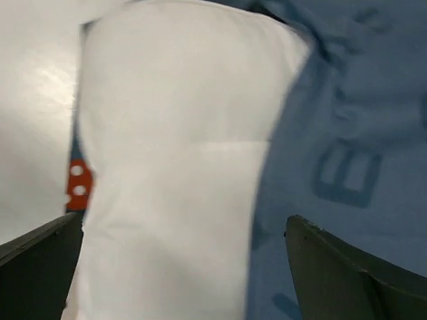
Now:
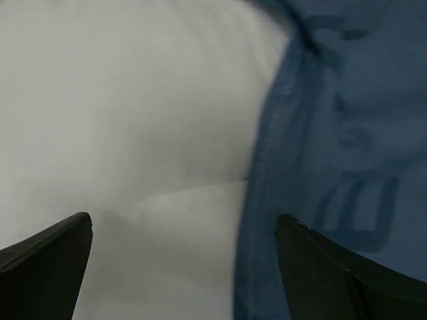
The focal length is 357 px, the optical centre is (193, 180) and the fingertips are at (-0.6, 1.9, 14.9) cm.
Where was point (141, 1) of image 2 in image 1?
[215, 16]
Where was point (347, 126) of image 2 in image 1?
[344, 108]
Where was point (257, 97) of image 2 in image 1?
[284, 83]
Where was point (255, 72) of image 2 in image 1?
[284, 69]
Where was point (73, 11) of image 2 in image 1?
[171, 18]
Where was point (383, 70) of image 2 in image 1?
[375, 73]
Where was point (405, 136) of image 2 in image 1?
[388, 121]
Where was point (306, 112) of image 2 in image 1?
[318, 96]
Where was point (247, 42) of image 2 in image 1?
[282, 47]
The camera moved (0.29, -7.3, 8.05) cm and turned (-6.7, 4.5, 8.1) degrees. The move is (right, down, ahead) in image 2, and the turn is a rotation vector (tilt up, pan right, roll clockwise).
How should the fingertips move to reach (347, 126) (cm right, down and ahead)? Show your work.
Match in image 1: (344, 108)
Lens distortion: small
Corrected for the turn = (344, 108) rotated by (6.7, -4.5, -8.1) degrees = (302, 47)
Parallax in y = 47 - 126 = -79 px
Pixels from centre = 47 - 180 = -133 px
Depth = (focal length * move down - pixels from centre * move ahead) / parallax = (357 * (-7.3) - (-133) * 8.05) / (-79) = (-2606.1 - (-1070.65)) / (-79) = -1535.45 / (-79) = 19.4 cm
Right of the camera = (x - centre x) * depth / focal length = (347 - 193) * 19.4 / 357 = 8.4 cm
Down from the camera = (y - centre y) * depth / focal length = (126 - 180) * 19.4 / 357 = -2.9 cm
Offset = (right, down, depth) - fingertips = (8.4, -2.9, 19.4) - (-0.6, 1.9, 14.9) = (9.0, -4.8, 4.5) cm
Would closing now pinch that exact spot? no
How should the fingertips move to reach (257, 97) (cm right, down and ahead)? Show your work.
Match in image 1: (284, 83)
Lens distortion: small
Corrected for the turn = (284, 83) rotated by (6.7, -4.5, -8.1) degrees = (240, 28)
Parallax in y = 28 - 97 = -69 px
Pixels from centre = 28 - 180 = -152 px
Depth = (focal length * move down - pixels from centre * move ahead) / parallax = (357 * (-7.3) - (-152) * 8.05) / (-69) = (-2606.1 - (-1223.6)) / (-69) = -1382.5 / (-69) = 20.0 cm
Right of the camera = (x - centre x) * depth / focal length = (257 - 193) * 20.0 / 357 = 3.6 cm
Down from the camera = (y - centre y) * depth / focal length = (97 - 180) * 20.0 / 357 = -4.6 cm
Offset = (right, down, depth) - fingertips = (3.6, -4.6, 20.0) - (-0.6, 1.9, 14.9) = (4.2, -6.5, 5.1) cm
Would closing now pinch that exact spot? no
